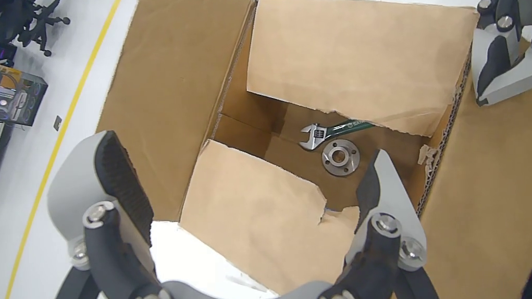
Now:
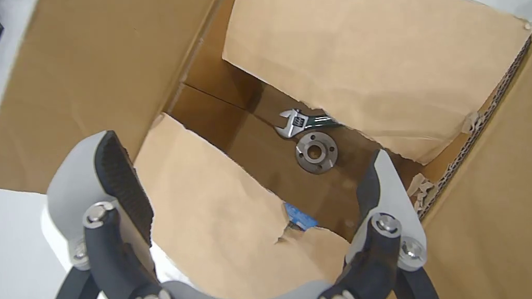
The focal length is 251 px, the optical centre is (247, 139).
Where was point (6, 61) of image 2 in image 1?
[50, 113]
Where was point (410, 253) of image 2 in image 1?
on the gripper
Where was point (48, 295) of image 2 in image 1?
out of view
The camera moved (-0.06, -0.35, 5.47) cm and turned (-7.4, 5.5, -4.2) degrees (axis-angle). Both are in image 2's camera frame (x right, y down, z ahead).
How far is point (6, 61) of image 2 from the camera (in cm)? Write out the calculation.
Match in image 1: (50, 113)
Lens distortion: too large to triangulate
Estimated depth ≈ 189.7 cm
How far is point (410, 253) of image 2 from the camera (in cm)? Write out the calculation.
Match in image 1: it moves with the camera, so can't triangulate
Estimated depth ≈ 7.9 cm
